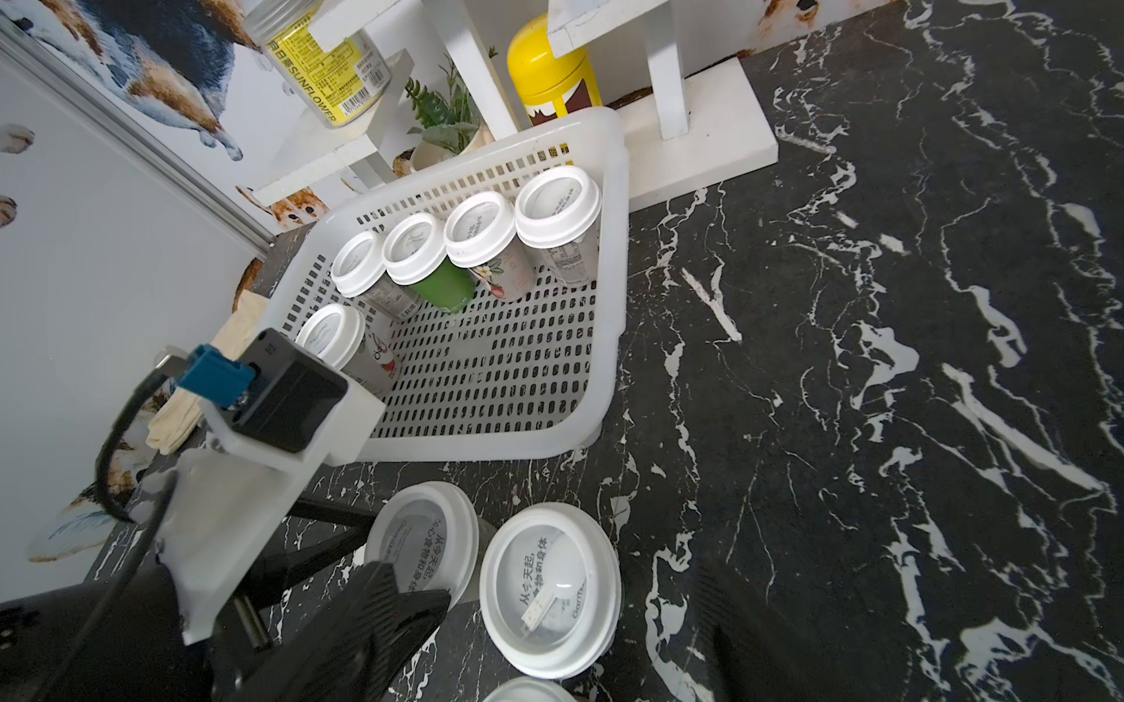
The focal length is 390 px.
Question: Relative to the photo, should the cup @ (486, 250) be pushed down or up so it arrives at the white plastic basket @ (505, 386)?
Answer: down

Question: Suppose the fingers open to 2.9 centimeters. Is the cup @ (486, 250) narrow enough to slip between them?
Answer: No.

